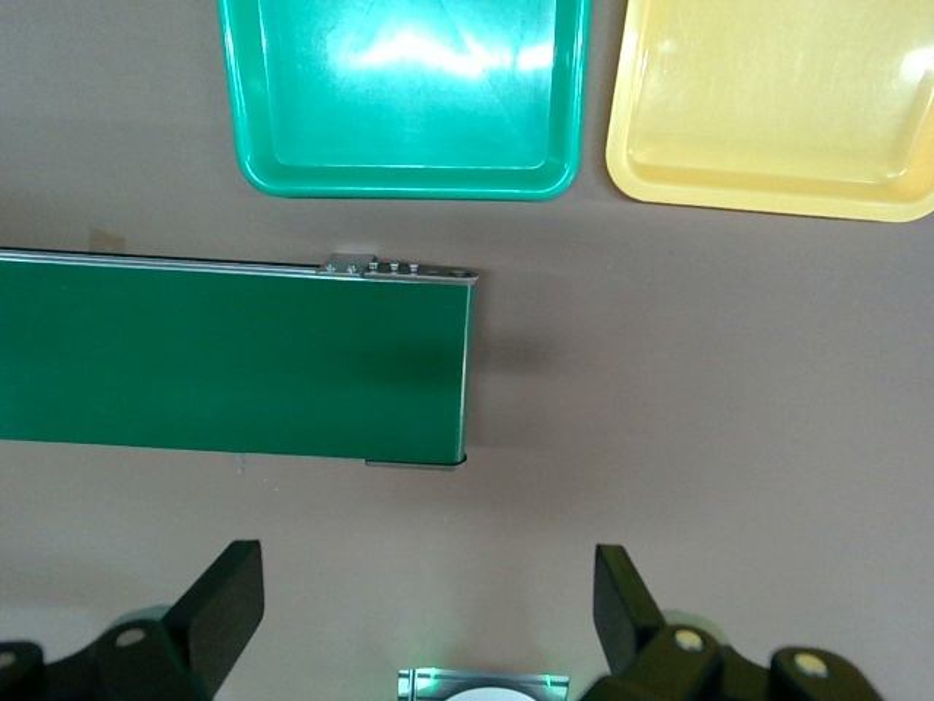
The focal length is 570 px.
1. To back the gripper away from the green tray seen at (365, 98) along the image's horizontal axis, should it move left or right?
Right
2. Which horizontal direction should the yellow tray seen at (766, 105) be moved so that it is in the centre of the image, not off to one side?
Left
